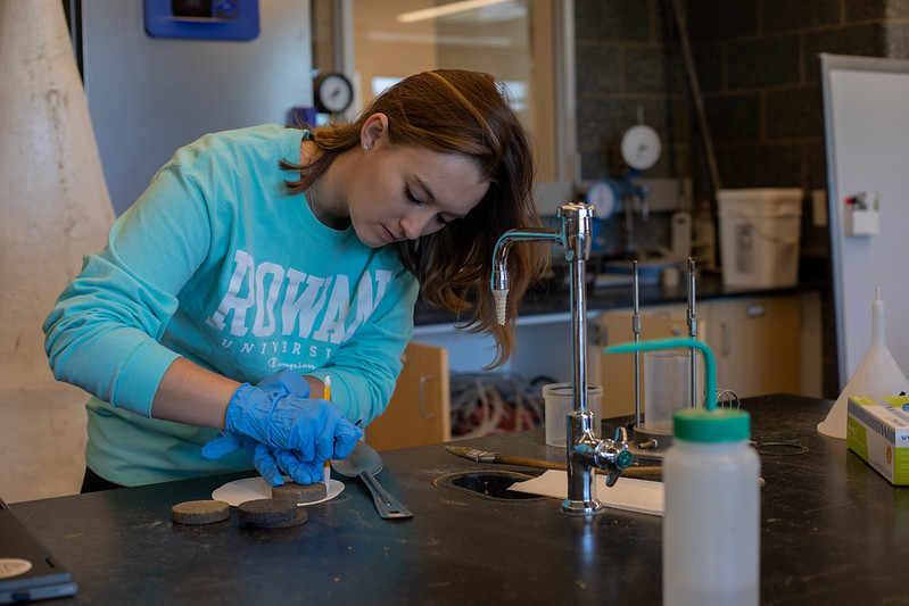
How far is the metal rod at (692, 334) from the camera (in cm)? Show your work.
Endpoints: (693, 259), (692, 407)
True size ≈ 22.1 cm
Apparent size = √((693 − 692)² + (407 − 259)²) = 148 px
Focal length ≈ 1040 px
Depth = focal length × true size / apparent size = 1040 × 22.1 / 148 = 155.3 cm
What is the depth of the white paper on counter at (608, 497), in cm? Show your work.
Endpoints: (514, 483), (664, 504)
True size ≈ 19.8 cm
Apparent size = √((664 − 514)² + (504 − 483)²) = 151 px
Depth = focal length × true size / apparent size = 1040 × 19.8 / 151 = 136.4 cm
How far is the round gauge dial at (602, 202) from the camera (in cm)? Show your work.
Endpoints: (602, 178), (602, 220)
True size ≈ 16.4 cm
Apparent size = 220 − 178 = 42 px
Depth = focal length × true size / apparent size = 1040 × 16.4 / 42 = 406.1 cm
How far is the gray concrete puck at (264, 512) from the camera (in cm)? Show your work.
Endpoints: (237, 513), (298, 513)
True size ≈ 7.2 cm
Apparent size = 298 − 237 = 61 px
Depth = focal length × true size / apparent size = 1040 × 7.2 / 61 = 122.8 cm
